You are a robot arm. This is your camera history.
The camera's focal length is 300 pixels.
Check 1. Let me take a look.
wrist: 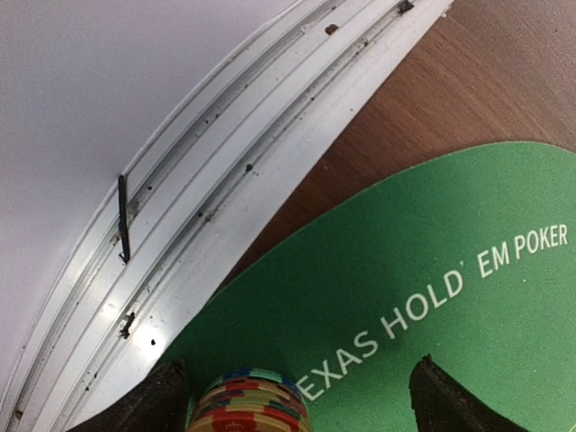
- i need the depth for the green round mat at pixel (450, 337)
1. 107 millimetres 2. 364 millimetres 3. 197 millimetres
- 1
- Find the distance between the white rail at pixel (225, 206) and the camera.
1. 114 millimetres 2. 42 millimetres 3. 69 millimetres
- 1
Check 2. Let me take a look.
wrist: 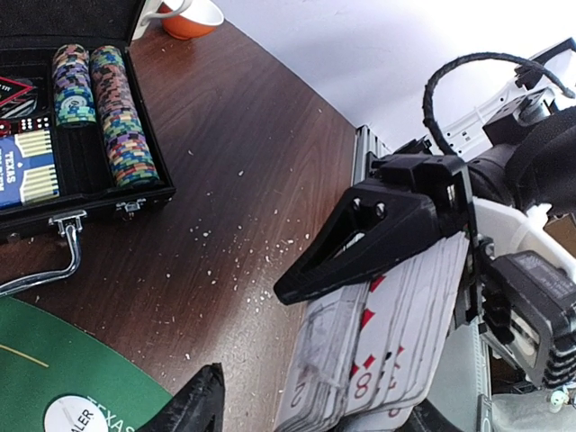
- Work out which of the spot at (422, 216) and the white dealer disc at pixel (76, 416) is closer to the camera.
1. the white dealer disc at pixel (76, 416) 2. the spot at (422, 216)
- 2
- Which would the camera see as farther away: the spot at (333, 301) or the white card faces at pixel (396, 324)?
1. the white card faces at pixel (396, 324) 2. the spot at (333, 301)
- 2
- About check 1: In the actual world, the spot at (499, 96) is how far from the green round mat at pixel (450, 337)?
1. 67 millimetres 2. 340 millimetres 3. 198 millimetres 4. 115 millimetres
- 4
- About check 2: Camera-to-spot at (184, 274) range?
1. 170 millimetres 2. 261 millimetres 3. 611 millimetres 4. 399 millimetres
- 2
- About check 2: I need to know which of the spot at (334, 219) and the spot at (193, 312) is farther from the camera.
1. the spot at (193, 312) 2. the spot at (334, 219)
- 1
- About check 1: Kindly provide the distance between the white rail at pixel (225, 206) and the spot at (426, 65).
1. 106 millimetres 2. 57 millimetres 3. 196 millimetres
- 1
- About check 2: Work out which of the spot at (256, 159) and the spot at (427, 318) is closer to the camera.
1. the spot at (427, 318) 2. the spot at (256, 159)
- 1
